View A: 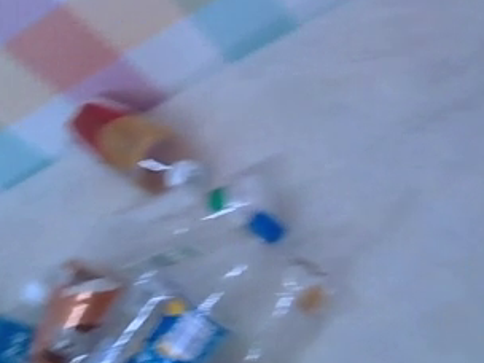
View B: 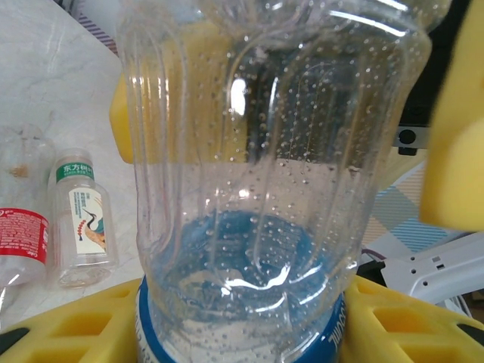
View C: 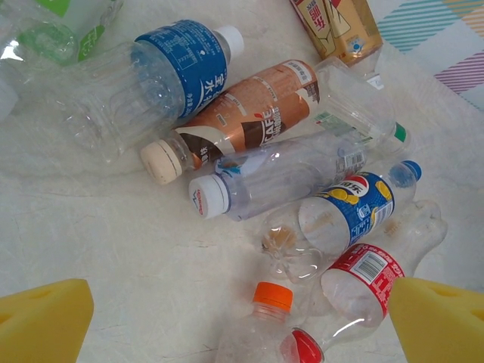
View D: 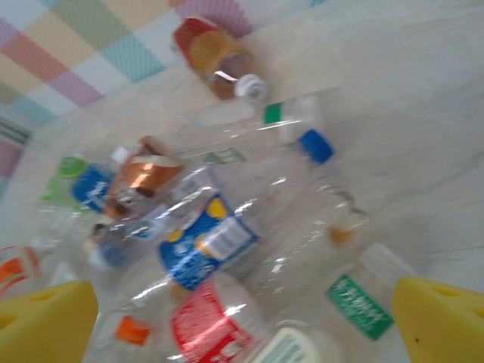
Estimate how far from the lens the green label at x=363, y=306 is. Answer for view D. Depth: 6.7 inches.
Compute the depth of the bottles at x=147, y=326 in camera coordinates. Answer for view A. 20.9 inches or so.
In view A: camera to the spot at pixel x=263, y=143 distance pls It's roughly 24.5 inches from the lens.
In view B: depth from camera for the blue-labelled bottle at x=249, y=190 Roughly 2.5 inches from the viewpoint.
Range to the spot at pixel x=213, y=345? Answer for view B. The spot at pixel x=213, y=345 sits about 2.5 inches away.
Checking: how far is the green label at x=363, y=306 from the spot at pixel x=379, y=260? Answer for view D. Roughly 1.2 inches in a straight line.
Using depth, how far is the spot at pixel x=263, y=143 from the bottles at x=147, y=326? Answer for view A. About 8.2 inches, straight-line.
